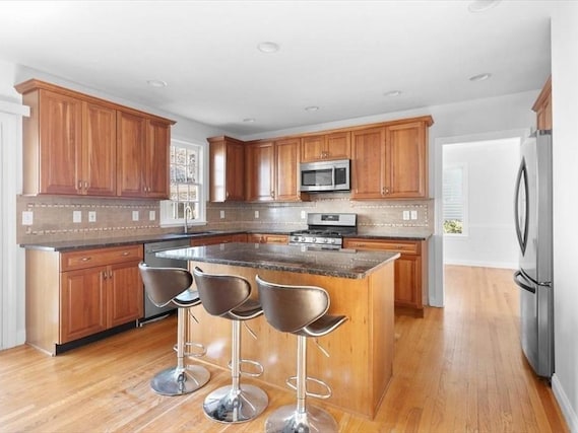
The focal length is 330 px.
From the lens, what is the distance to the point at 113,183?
3.43 metres

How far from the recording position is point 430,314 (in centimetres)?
387

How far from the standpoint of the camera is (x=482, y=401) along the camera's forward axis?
210 cm

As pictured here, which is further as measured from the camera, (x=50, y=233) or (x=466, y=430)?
(x=50, y=233)

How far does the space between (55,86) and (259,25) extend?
1963 millimetres

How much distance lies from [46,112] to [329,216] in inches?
141

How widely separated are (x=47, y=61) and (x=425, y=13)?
124 inches

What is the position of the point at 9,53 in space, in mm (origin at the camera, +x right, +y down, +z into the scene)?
(-2382, -1395, 2754)

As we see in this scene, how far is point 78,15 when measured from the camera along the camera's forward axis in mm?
2234

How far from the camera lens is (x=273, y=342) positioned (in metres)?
2.27

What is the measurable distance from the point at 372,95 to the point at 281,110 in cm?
121

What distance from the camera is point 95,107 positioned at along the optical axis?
10.6ft

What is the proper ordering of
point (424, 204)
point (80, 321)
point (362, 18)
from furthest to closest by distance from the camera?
point (424, 204)
point (80, 321)
point (362, 18)

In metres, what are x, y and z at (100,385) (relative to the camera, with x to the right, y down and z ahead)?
(-1.31, 1.18, 2.25)

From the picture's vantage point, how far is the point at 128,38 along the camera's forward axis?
8.27 ft

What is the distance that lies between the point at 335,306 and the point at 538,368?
159cm

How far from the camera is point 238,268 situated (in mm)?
2392

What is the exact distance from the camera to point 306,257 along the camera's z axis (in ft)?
7.07

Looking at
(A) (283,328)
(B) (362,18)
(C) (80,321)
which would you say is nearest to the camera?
(A) (283,328)

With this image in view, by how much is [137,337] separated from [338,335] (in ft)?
7.04

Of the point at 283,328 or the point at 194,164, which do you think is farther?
the point at 194,164

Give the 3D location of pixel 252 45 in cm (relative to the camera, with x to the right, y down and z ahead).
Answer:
(-30, -139, 265)

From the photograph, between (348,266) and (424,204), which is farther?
(424,204)
